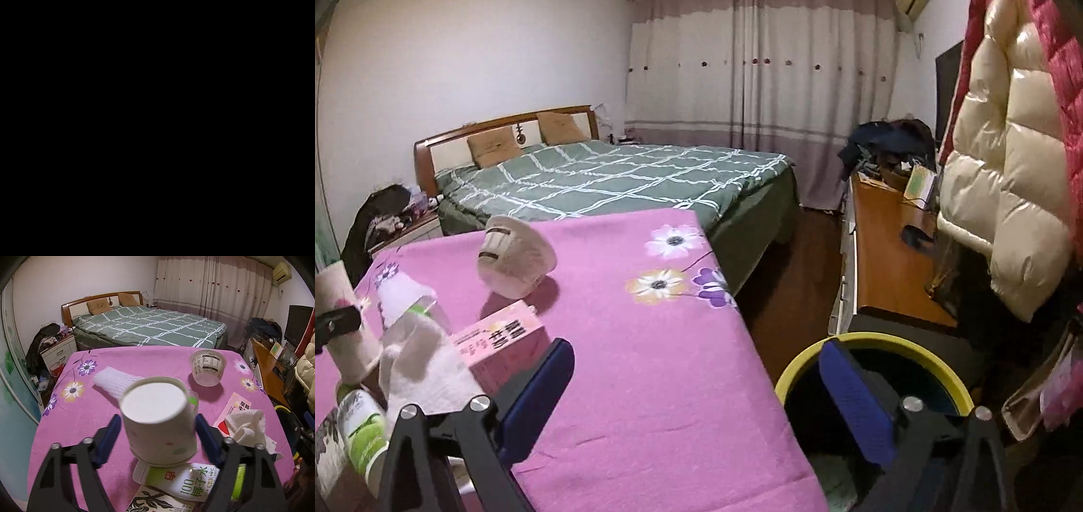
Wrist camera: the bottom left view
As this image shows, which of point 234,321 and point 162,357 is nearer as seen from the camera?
point 162,357

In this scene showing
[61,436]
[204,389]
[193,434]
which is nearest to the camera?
[193,434]

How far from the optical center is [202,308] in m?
2.338

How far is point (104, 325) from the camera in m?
1.313

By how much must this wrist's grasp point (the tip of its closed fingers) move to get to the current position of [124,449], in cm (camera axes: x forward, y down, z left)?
(3.8, 6.5, 5.0)

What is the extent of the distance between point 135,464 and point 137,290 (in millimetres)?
3301

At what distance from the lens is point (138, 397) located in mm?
99

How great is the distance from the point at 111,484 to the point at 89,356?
35.5 centimetres

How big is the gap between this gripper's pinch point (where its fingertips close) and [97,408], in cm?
15.2

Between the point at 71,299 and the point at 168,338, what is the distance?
192.9cm

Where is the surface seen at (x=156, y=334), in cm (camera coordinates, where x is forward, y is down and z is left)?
(101.5, -46.2, -0.6)

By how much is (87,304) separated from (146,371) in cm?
218.9

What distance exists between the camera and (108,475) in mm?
133

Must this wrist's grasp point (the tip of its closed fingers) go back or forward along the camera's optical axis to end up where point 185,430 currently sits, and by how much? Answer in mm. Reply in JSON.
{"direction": "back", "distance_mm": 38}

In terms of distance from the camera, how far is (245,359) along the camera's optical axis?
1484mm

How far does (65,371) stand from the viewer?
0.299 metres

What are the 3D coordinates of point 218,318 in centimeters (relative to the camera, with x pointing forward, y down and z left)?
(224.8, -158.9, -145.2)

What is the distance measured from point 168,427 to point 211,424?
0.159m

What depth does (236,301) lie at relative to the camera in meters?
1.749

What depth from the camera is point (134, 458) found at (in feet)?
0.518

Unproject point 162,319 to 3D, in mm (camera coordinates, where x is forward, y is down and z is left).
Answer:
(1533, -946, -79)

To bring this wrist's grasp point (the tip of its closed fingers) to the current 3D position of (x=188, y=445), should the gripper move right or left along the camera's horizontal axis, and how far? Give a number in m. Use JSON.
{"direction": "right", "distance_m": 0.029}

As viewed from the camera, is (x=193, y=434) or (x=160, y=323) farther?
(x=160, y=323)

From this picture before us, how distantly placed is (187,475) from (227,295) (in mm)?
3150

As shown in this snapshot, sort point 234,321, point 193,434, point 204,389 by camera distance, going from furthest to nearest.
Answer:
point 234,321, point 204,389, point 193,434

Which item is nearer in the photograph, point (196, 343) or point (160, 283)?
point (196, 343)

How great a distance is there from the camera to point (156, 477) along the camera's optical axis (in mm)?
110
